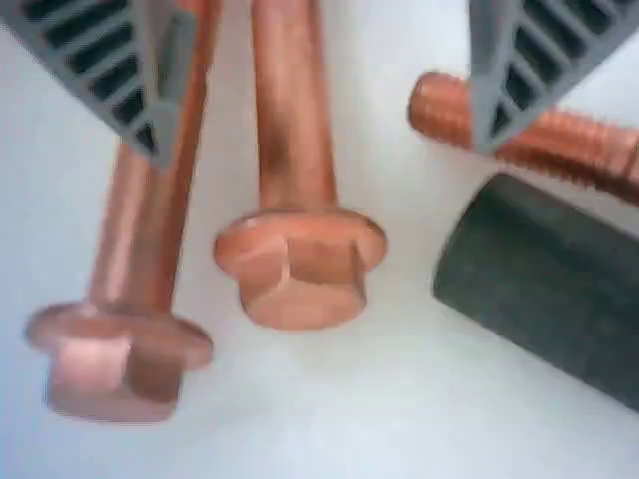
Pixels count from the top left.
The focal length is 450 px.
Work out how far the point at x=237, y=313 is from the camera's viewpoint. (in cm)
Approx. 15.7 cm
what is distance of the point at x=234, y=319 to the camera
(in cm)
Approx. 15.8 cm
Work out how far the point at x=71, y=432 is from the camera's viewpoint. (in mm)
Approx. 175 mm
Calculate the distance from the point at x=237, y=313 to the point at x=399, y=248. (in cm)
Approx. 6.0 cm
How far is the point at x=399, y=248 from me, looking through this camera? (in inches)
Approx. 5.8 in
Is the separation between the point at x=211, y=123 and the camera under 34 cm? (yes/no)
Yes
